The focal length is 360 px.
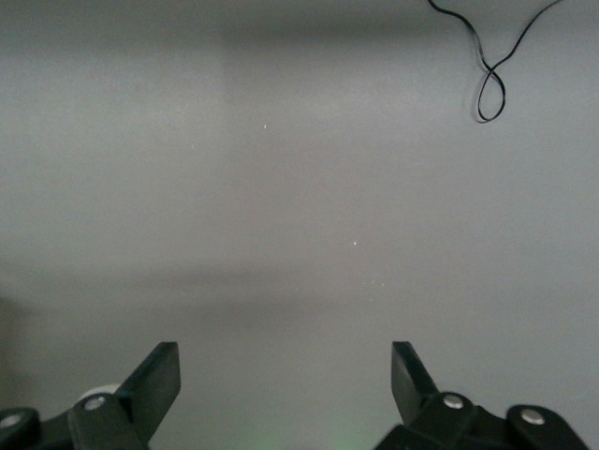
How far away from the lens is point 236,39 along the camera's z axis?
1.780 ft

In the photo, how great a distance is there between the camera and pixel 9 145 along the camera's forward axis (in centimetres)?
58.5

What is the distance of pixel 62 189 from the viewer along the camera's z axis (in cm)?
59.6

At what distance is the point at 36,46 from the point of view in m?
0.553

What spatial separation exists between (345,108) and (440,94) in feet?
0.475

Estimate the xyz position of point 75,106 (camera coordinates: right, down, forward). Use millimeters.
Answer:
(-359, -190, 569)

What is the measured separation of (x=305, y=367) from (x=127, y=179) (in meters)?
0.443

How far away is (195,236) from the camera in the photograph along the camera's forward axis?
1.982ft

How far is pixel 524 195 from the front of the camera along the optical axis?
57.4cm

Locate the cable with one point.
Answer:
[489,77]

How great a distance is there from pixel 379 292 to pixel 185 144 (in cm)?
39.9

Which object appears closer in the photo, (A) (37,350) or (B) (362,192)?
(B) (362,192)

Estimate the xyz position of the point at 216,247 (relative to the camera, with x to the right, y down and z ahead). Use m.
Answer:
(-0.143, 0.036, 0.607)

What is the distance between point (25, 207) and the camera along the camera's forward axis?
0.604m

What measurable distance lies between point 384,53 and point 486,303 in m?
0.438

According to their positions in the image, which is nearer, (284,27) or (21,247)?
(284,27)

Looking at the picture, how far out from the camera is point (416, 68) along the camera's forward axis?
54.3cm
